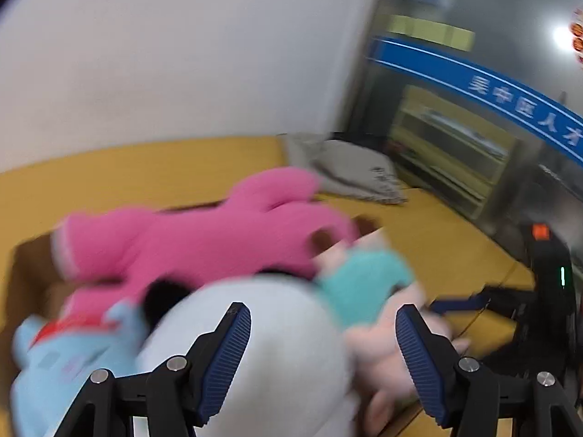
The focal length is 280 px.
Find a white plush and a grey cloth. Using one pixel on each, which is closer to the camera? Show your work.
White plush: at (258, 421), depth: about 13.5 cm
Grey cloth: at (348, 170), depth: about 68.8 cm
Comparison: 13.5 < 68.8
Answer: white plush
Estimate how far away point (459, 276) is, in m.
0.520
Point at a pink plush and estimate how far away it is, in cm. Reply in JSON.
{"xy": [263, 226], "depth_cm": 29.1}
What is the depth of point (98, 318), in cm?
17.6
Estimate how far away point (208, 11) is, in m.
0.506
